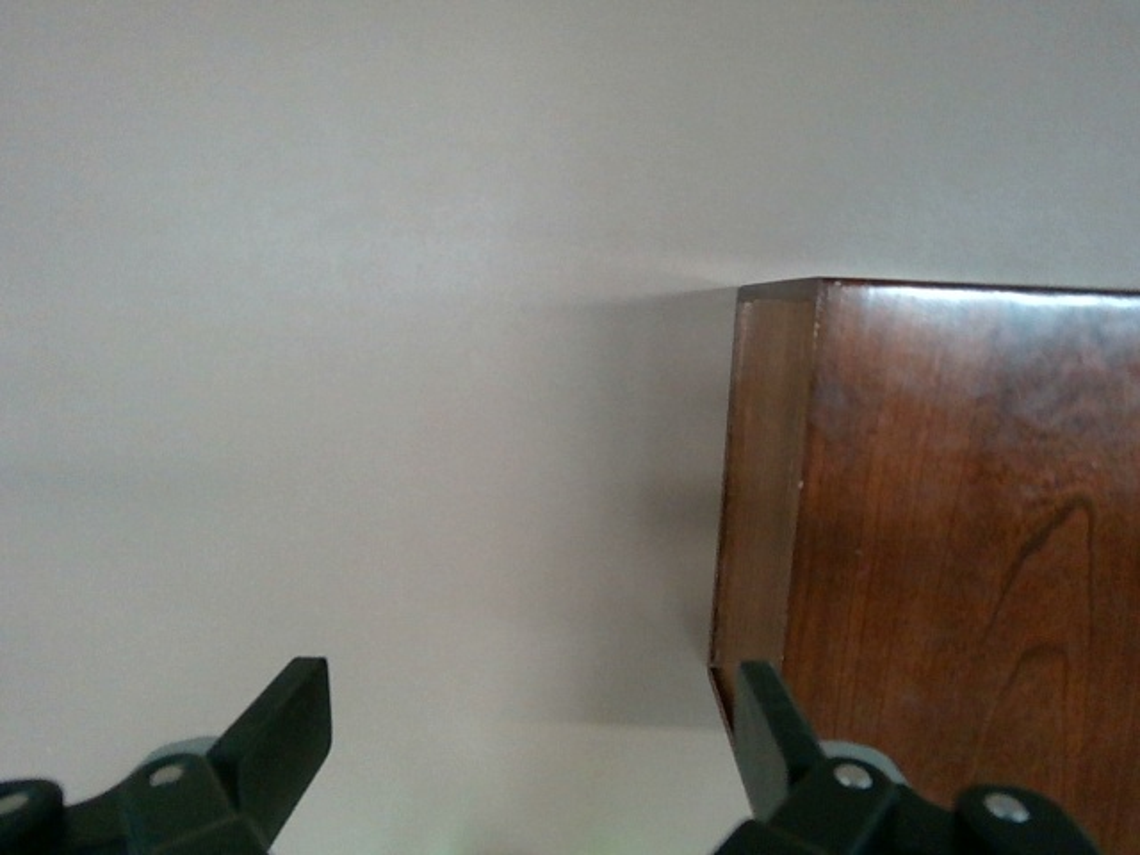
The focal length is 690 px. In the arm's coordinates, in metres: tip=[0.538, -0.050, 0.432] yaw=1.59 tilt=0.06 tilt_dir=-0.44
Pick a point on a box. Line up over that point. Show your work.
Box: at (927, 535)
Where the gripper would land: (578, 433)
Gap right in the image: about 0.201 m
Gap up in the image: about -0.031 m
Image right, in the arm's axes = (cos(yaw), sin(yaw)) = (cos(1.59), sin(1.59)) = (-0.019, 1.000)
Image up, in the arm's axes = (-sin(yaw), cos(yaw)) = (-1.000, -0.019)
Move = gap right * image right + gap up * image up = 0.201 * (-0.019, 1.000) + (-0.031) * (-1.000, -0.019) = (0.027, 0.202) m
Target = tip + move = (0.538, -0.050) + (0.027, 0.202) = (0.565, 0.152) m
Distance to move = sqrt(0.027^2 + 0.202^2) = 0.204 m
Lined up already (within 0.02 m)? 0.204 >= 0.02, so no
